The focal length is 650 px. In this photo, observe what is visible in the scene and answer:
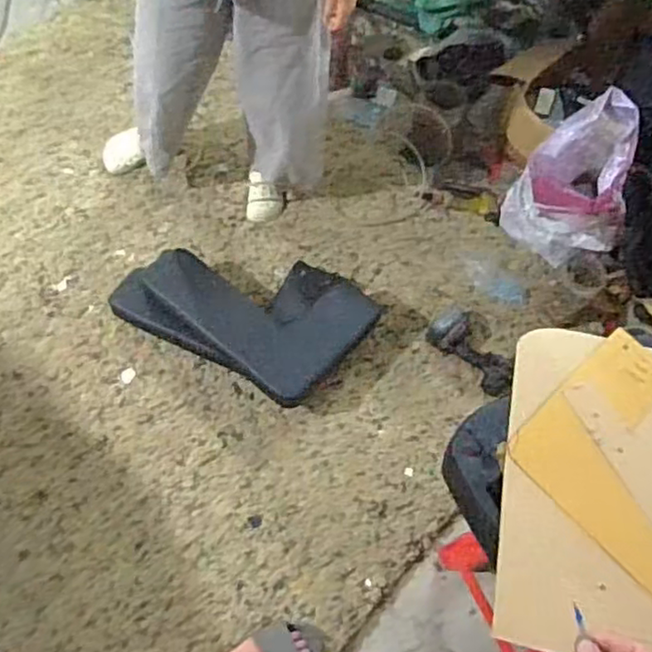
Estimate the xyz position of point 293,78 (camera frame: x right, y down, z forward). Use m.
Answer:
(-0.075, -0.564, 1.483)

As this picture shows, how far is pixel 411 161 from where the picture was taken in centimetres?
210.2

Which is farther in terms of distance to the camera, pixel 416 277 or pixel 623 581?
pixel 416 277

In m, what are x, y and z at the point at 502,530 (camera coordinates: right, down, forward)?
(0.276, 0.320, 1.019)

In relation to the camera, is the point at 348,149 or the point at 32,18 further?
the point at 32,18

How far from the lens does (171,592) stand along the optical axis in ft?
4.750

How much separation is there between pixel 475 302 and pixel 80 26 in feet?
5.401

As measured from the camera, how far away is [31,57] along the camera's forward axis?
216.1 cm

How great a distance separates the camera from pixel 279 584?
146.1 centimetres

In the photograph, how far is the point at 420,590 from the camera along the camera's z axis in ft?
4.950

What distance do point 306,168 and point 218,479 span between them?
84.4 centimetres

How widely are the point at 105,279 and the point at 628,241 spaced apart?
148.8 centimetres

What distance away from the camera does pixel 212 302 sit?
1.713 metres

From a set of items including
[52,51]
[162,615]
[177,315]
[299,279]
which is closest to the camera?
[162,615]

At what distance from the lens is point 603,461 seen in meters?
1.096

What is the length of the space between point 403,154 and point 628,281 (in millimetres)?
785

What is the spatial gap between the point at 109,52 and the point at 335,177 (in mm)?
903

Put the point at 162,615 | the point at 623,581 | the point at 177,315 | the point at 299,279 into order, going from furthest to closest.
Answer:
the point at 299,279 → the point at 177,315 → the point at 162,615 → the point at 623,581

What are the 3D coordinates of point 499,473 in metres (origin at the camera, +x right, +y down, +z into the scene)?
(0.283, 0.240, 1.062)

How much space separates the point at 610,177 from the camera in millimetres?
1619

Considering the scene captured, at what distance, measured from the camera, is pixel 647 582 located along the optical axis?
1023 millimetres

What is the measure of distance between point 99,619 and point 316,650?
473 millimetres
